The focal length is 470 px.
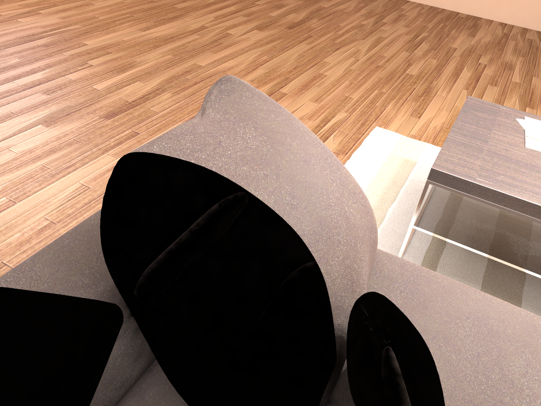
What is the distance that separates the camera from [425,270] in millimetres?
1334

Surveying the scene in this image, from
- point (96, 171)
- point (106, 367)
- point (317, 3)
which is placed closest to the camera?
point (106, 367)

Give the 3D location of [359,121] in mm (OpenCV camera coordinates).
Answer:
(627, -575, 3298)

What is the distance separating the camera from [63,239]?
38.7 inches

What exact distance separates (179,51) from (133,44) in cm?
40

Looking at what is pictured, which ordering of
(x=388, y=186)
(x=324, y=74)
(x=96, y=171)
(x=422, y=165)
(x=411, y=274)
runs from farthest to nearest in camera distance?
(x=324, y=74) > (x=422, y=165) > (x=388, y=186) > (x=96, y=171) > (x=411, y=274)

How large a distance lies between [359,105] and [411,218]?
133cm

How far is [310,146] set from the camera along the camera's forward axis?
3.64 ft

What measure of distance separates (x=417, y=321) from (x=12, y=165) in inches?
86.2

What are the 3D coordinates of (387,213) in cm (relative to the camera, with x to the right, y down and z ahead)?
(61, 5, 245)

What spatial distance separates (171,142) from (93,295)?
0.32 m

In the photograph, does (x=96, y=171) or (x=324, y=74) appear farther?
(x=324, y=74)

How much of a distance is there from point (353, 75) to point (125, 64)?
6.11 feet

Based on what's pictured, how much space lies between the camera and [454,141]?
198cm

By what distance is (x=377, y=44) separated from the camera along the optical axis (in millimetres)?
4731

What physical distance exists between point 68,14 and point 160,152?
14.1 ft

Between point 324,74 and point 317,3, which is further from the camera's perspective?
point 317,3

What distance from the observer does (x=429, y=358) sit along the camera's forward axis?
88cm

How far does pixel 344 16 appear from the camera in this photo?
5427mm

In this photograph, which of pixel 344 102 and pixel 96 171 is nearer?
pixel 96 171

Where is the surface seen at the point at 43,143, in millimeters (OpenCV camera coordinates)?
(-1277, -334, 2630)

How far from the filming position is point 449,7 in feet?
20.5

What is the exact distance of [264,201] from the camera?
2.86ft
